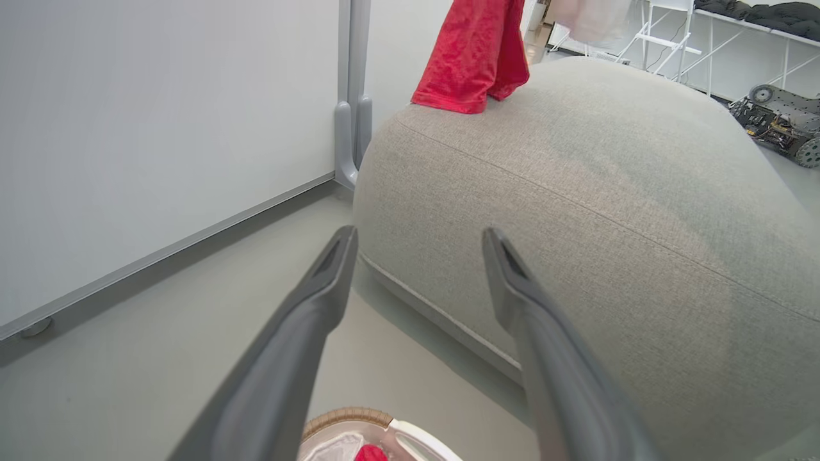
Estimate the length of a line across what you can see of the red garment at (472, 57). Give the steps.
Actual size ≈ 11.4 cm
Edges: (430, 57), (525, 57)
Size in the image = 525 - 430 = 95 px
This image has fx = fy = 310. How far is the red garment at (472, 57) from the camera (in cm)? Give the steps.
Distance from the camera = focal length * actual size / size in the image = 310 * 11.4 / 95 = 37.2 cm
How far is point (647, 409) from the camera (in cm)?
30.0
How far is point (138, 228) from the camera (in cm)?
43.0
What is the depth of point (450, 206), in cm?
35.0
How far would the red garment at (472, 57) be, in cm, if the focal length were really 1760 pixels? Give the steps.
Distance from the camera = focal length * actual size / size in the image = 1760 * 11.4 / 95 = 211.2 cm
